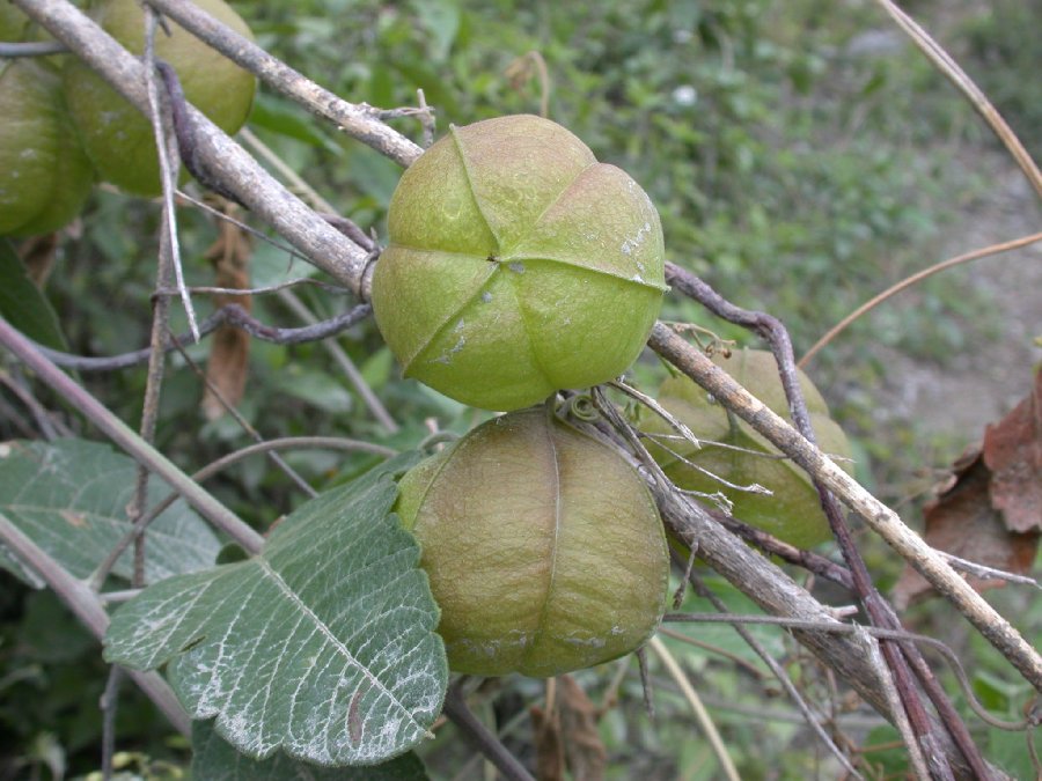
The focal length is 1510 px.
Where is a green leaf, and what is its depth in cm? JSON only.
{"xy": [305, 634], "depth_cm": 25.2}
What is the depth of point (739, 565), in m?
0.267
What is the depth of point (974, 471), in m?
0.336
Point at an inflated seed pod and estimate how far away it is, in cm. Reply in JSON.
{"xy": [516, 266], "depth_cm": 23.2}
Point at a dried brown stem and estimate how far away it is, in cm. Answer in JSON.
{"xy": [207, 329], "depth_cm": 31.4}
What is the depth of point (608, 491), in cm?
25.2
